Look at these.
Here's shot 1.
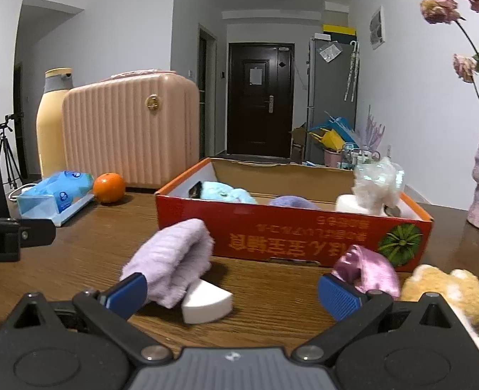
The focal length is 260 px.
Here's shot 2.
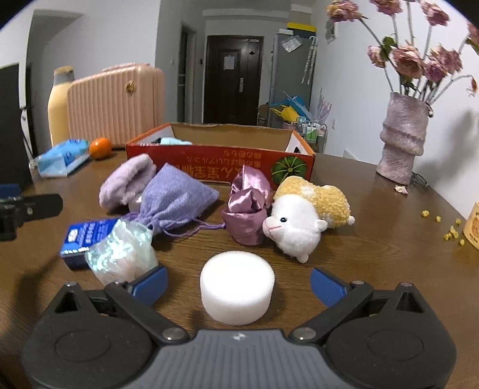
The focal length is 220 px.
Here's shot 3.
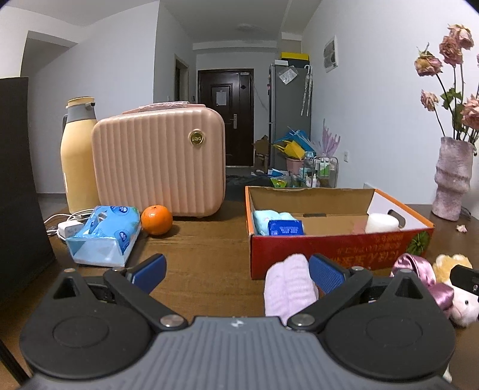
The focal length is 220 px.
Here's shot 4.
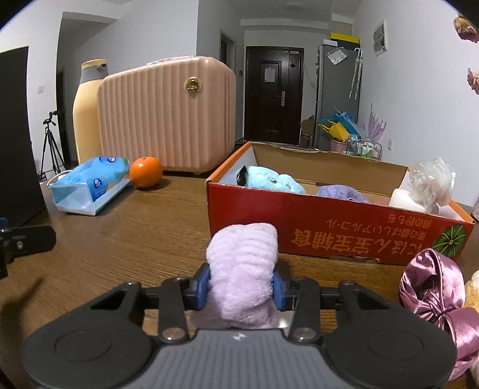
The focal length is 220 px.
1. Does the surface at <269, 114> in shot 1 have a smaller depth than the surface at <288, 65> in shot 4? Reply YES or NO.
NO
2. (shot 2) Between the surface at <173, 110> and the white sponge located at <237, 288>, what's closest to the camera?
the white sponge located at <237, 288>
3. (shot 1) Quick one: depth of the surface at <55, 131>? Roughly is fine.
around 21 in
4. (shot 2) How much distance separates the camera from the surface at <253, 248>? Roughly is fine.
around 10 in
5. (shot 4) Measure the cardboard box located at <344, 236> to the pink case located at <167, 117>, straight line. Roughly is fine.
around 14 in
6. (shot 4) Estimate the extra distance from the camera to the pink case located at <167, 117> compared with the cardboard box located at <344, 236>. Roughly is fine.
around 7 in
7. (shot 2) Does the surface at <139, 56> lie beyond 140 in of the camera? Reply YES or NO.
NO
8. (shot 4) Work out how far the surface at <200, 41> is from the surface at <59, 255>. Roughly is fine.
around 113 in
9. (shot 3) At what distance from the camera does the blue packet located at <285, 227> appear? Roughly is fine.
around 13 in
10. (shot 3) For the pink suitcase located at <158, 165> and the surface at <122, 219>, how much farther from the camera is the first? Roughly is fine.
around 3 in
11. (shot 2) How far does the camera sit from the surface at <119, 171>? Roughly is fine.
around 11 in
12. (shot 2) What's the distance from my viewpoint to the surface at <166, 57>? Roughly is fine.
around 93 in
